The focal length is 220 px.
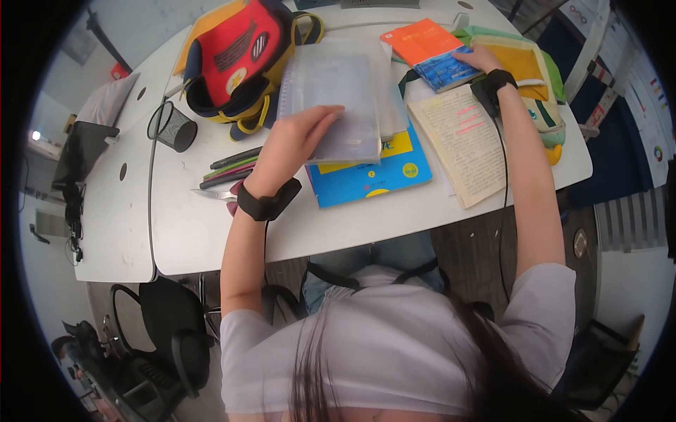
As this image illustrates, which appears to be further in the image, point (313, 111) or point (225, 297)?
point (225, 297)

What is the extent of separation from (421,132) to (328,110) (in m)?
0.180

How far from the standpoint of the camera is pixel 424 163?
320 mm

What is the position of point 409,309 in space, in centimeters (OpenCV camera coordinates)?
(6.6, 11.7, 22.7)

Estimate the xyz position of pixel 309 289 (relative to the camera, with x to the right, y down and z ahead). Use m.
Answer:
(-0.110, 0.206, 0.521)

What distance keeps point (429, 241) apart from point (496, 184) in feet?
0.858

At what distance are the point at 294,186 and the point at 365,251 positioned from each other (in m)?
0.343

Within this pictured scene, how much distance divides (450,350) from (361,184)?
9.79 inches

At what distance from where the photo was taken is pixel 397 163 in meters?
0.324

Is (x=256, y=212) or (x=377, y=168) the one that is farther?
(x=377, y=168)

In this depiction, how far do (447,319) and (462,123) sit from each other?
325mm

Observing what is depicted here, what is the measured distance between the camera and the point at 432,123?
341 millimetres

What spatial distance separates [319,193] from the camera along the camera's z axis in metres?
0.326

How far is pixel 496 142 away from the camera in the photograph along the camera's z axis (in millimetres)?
325

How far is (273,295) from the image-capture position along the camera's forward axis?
46.1cm

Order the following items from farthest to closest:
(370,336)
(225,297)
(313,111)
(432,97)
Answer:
(432,97) → (225,297) → (313,111) → (370,336)

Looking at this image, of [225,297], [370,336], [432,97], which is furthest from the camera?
[432,97]

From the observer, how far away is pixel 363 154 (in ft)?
0.921

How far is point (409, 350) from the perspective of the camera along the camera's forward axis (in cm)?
16.2

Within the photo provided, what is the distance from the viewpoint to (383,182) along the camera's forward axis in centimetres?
32.1

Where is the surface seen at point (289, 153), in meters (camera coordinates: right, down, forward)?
(-0.069, -0.060, 0.227)

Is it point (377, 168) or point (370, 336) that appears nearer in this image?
point (370, 336)

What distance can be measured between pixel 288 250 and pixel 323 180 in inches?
4.83
